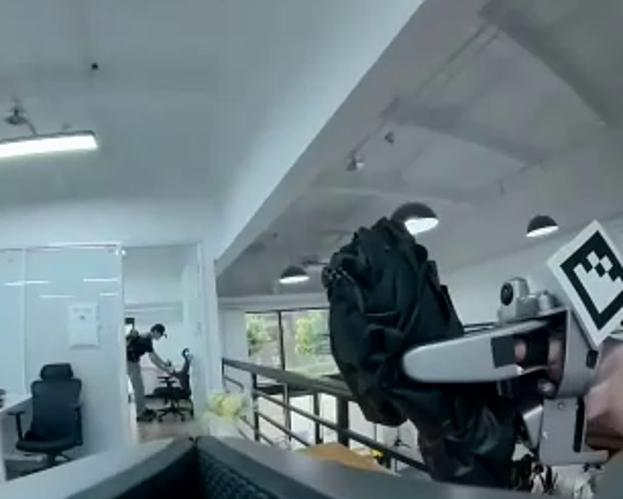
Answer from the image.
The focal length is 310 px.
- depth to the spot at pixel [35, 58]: 1.77 m
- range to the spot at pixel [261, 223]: 2.63 m
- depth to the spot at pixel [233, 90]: 2.86 m
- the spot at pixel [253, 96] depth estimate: 2.46 m
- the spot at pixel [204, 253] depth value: 3.51 m
